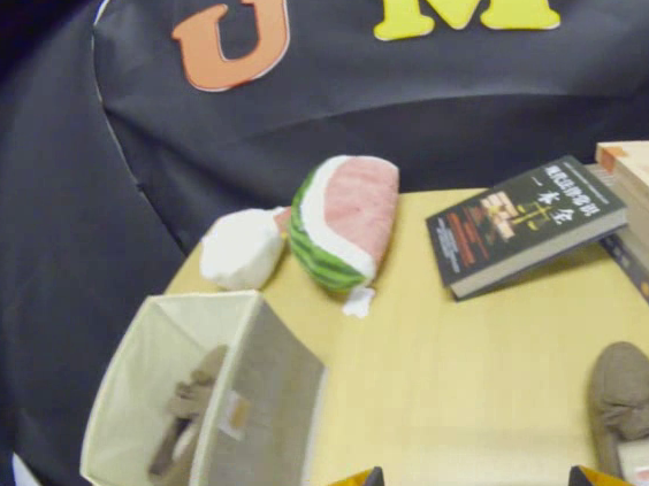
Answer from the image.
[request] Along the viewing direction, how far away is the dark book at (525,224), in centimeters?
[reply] approx. 43.2 centimeters
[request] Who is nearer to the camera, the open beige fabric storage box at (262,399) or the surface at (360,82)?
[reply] the open beige fabric storage box at (262,399)
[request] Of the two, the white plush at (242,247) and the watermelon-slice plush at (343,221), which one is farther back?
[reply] the white plush
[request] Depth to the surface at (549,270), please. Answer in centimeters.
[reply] approx. 45.1 centimeters
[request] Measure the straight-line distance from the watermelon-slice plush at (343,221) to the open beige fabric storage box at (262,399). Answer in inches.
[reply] approx. 11.7 inches
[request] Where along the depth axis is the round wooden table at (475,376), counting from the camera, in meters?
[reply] approx. 0.356 meters
